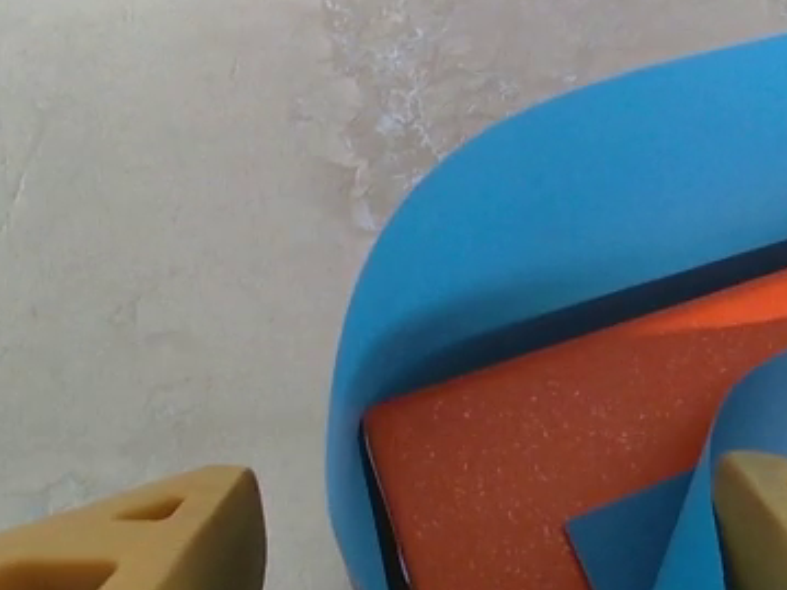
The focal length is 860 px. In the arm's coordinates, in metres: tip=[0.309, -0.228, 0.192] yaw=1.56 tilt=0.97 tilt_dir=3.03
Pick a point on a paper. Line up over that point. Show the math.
Paper: pixel (704, 169)
Going straight down, the gripper lands at: (450, 531)
Gap right in the picture ≈ 0.036 m
Gap up in the picture ≈ 0.050 m
Picture right, in the arm's axes = (cos(yaw), sin(yaw)) = (cos(1.56), sin(1.56)) = (0.011, 1.000)
Picture up, in the arm's axes = (-sin(yaw), cos(yaw)) = (-1.000, 0.011)
Move = gap right × picture right + gap up × picture up = 0.036 × (0.011, 1.000) + 0.050 × (-1.000, 0.011) = (-0.050, 0.037) m
Goal = tip + move = (0.309, -0.228) + (-0.050, 0.037) = (0.259, -0.191) m
Length of the move = √((-0.050)² + 0.037²) = 0.062 m
Lined up before the move (within 0.02 m)? 0.062 ≥ 0.02, so no
